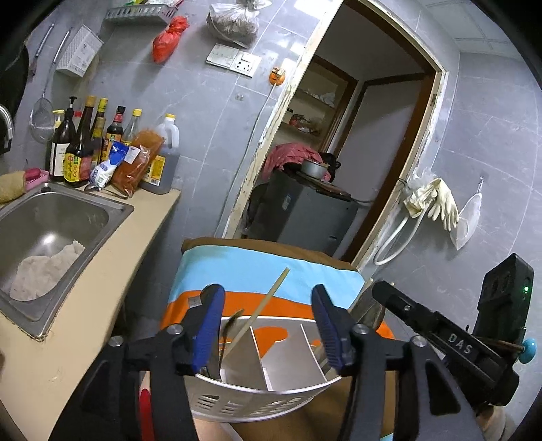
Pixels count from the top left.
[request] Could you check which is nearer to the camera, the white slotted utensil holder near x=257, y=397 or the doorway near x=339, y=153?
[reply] the white slotted utensil holder
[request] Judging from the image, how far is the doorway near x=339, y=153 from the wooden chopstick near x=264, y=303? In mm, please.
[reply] 1955 mm
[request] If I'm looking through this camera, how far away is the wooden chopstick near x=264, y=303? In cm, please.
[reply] 17 cm
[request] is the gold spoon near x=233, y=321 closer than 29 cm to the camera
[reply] yes
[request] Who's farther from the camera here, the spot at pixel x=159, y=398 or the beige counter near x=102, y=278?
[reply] the beige counter near x=102, y=278
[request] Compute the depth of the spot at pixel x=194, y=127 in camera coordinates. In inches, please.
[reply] 24 in
